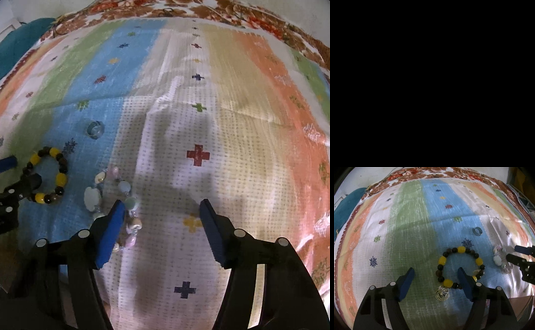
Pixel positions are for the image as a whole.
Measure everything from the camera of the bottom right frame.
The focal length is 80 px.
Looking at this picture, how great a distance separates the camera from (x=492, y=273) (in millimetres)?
108

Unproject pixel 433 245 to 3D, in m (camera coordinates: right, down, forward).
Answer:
(-0.004, -0.008, 0.134)

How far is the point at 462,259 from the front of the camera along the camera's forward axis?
4.88 inches

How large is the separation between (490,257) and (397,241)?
185 millimetres

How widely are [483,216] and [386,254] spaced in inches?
9.51

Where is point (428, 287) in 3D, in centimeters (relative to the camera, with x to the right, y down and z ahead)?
(-1.0, 5.6, 10.4)

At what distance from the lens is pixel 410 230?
0.485 ft

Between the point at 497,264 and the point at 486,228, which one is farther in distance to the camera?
the point at 486,228

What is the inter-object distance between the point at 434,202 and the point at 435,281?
0.20 m

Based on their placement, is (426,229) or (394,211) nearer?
(426,229)

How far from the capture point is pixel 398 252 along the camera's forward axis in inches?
4.98

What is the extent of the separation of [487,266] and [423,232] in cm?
13.8

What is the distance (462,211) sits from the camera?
6.70 inches

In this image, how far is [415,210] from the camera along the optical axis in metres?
0.17

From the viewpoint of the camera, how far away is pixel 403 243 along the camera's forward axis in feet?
0.44

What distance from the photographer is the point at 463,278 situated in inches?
3.52

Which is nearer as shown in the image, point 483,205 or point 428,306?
point 428,306
